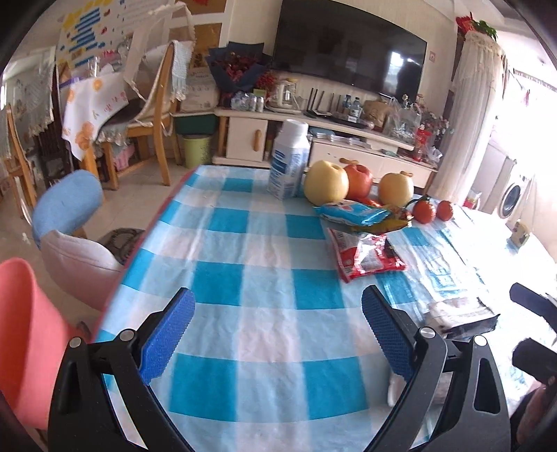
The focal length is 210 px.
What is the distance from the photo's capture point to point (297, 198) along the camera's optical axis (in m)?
0.388

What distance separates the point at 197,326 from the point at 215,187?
10.51 inches

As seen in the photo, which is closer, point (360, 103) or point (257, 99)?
point (257, 99)

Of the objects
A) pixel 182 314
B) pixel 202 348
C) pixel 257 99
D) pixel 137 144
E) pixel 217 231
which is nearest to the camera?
pixel 182 314

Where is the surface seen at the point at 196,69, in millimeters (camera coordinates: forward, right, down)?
(1107, -588, -1135)

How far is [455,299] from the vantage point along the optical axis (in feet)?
0.641

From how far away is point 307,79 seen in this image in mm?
1291

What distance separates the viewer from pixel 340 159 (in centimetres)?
138.8

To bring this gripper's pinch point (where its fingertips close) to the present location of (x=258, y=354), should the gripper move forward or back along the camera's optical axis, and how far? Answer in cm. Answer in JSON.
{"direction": "forward", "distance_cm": 3.5}

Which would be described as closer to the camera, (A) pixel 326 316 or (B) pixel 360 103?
(A) pixel 326 316

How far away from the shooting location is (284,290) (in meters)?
0.227

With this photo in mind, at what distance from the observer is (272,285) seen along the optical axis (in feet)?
0.751

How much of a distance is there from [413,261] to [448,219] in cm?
25.8

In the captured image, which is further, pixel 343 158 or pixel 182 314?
pixel 343 158

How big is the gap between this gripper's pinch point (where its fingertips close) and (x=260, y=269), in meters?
0.117

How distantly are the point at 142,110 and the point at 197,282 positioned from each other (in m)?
1.191

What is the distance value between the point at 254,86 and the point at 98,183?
122.0cm

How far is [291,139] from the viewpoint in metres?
0.314

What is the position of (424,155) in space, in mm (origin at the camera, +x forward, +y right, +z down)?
(1399, 1196, -613)

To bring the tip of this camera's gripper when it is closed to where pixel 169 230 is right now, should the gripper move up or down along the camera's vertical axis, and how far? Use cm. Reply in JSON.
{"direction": "up", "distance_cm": 3.4}

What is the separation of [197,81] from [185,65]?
215 mm

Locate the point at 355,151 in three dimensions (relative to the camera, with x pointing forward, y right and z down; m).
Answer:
(1.359, 0.523, -0.548)

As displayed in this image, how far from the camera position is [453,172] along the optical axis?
1.331 meters

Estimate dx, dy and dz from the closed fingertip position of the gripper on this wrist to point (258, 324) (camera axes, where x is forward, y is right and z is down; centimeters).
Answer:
(5.9, -2.0, 5.5)

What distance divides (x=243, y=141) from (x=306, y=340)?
4.330 ft

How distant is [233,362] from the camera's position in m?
0.155

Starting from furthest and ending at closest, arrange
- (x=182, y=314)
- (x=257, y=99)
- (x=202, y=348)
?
1. (x=257, y=99)
2. (x=202, y=348)
3. (x=182, y=314)
